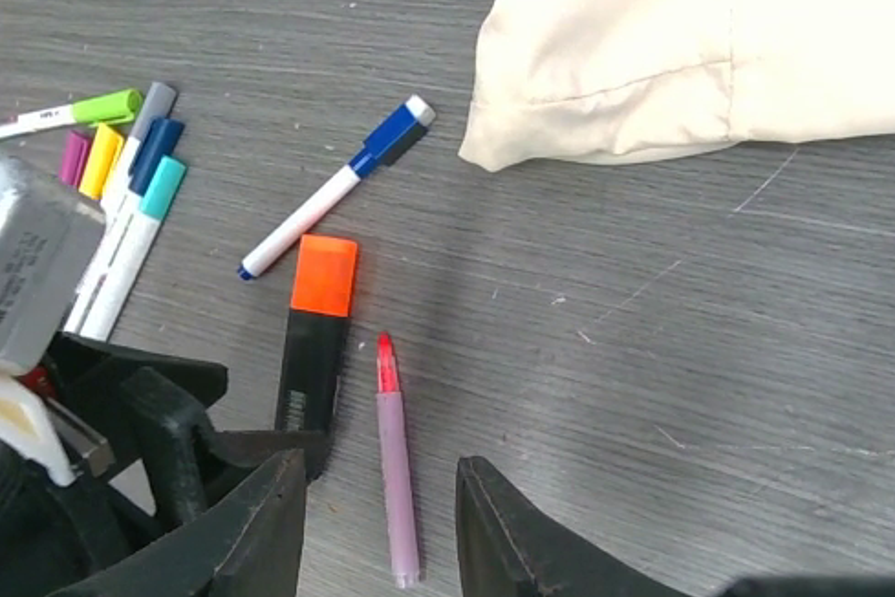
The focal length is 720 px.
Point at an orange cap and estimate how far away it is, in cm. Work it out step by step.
Position in the image: (323, 284)
Edges: (319, 312), (331, 237)
Apparent size = √((331 − 319)² + (312 − 237)²) = 76 px
Real size ≈ 3.2 cm
Depth = focal length × real size / apparent size = 720 × 3.2 / 76 = 30.3 cm
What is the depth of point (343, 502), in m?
0.32
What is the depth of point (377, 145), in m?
0.30
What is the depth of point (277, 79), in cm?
33.6
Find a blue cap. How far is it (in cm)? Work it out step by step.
Position in the image: (169, 174)
Edges: (150, 215), (176, 160)
Apparent size = √((176 − 150)² + (215 − 160)²) = 61 px
Real size ≈ 3.0 cm
Depth = focal length × real size / apparent size = 720 × 3.0 / 61 = 35.4 cm
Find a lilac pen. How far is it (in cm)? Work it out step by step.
Position in the image: (392, 431)
Edges: (381, 334), (408, 587)
Apparent size = √((408 − 381)² + (587 − 334)²) = 254 px
Real size ≈ 10.6 cm
Depth = focal length × real size / apparent size = 720 × 10.6 / 254 = 30.0 cm
